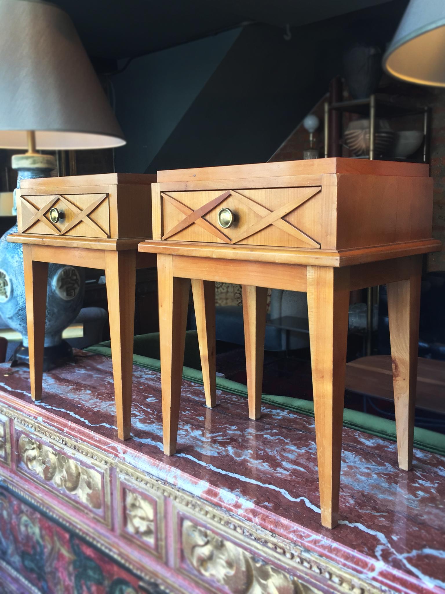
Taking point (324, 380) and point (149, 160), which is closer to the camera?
point (324, 380)

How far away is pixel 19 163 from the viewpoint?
1538 mm

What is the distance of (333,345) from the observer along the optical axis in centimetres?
79

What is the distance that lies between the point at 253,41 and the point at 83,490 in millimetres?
3314

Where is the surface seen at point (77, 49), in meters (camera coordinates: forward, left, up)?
(1.42, 0.39, 0.66)

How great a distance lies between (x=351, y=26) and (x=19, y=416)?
3.75m

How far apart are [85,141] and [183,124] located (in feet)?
7.52

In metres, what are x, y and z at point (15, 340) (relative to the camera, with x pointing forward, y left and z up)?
(2.87, 1.12, -0.24)

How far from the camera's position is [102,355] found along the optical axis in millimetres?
1830

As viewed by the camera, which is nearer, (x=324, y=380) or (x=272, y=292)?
(x=324, y=380)

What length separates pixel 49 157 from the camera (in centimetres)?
156

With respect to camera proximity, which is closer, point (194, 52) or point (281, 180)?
point (281, 180)

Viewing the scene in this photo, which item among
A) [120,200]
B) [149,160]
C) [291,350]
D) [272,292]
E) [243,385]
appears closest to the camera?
[120,200]

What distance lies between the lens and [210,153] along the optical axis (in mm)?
4156

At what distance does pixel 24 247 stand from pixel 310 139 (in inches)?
147

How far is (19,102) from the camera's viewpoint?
4.26ft

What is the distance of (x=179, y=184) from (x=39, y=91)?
0.58 meters

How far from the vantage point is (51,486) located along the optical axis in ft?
4.47

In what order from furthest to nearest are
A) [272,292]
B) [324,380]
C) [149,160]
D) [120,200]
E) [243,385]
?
[149,160] > [272,292] > [243,385] > [120,200] > [324,380]

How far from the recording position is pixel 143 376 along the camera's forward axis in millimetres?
1601

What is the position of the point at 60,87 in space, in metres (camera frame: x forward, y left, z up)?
(1.34, 0.41, 0.53)

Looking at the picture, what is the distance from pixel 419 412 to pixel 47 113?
1.64 metres

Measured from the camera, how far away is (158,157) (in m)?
3.94
